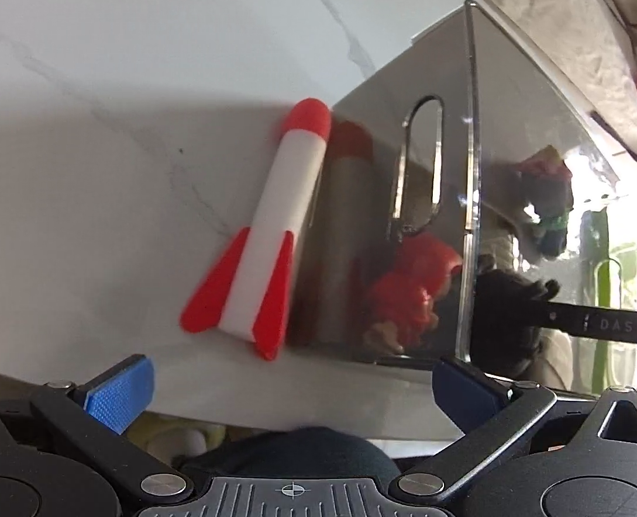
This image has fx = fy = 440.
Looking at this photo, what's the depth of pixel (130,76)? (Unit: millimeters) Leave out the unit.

245

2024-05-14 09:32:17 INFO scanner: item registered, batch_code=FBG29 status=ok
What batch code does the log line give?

FBG29

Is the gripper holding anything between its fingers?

No, nothing.

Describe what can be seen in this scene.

A red and white toy rocket lies on a white surface with grey marble-like veins, beside a shiny, reflective box with a slot-shaped handle opening. Red and dark shapes show on the faces of the box. The black gripper with blue finger pads is open along the bottom of the view.

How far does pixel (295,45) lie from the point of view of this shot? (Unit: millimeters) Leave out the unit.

328

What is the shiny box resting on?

The shiny box is on the white marble-patterned surface.

